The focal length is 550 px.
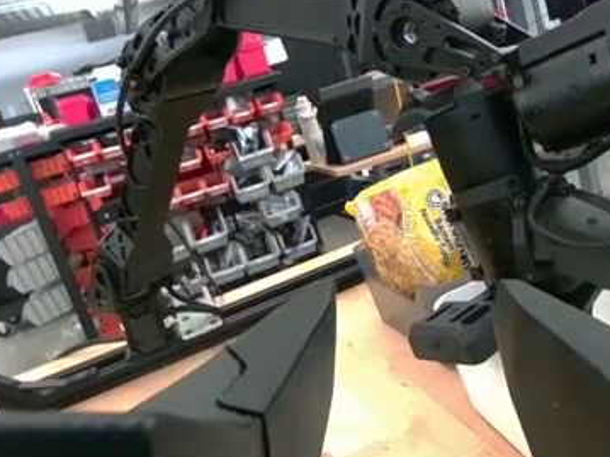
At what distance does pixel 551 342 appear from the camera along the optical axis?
0.078m

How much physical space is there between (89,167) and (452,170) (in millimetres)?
2164

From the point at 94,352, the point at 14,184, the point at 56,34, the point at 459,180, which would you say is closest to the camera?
the point at 459,180

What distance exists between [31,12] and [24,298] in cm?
235.6

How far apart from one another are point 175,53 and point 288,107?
2.051 metres

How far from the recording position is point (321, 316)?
3.43 inches

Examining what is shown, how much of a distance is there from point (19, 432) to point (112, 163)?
2.343 meters

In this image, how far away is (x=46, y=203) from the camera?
247.9 centimetres

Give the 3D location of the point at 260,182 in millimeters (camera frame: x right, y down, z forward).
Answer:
(-174, -191, 2298)

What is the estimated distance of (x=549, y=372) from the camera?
7.9 centimetres

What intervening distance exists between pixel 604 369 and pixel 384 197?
1.719 feet

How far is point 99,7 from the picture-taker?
4.543 meters

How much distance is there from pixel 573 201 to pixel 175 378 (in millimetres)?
478

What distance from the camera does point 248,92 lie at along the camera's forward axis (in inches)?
89.55

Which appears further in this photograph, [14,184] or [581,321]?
[14,184]

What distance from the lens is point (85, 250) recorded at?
8.331ft

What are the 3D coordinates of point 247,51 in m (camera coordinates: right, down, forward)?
(-0.229, -0.721, 2.251)

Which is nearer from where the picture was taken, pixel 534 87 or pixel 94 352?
pixel 534 87

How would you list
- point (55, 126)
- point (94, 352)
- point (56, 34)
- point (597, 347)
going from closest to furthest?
point (597, 347), point (94, 352), point (55, 126), point (56, 34)

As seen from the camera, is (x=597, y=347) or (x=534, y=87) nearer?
(x=597, y=347)

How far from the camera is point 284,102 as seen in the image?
8.015ft

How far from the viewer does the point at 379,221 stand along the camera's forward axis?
0.577 metres

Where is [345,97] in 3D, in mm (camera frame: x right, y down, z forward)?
(179, -558, 2324)
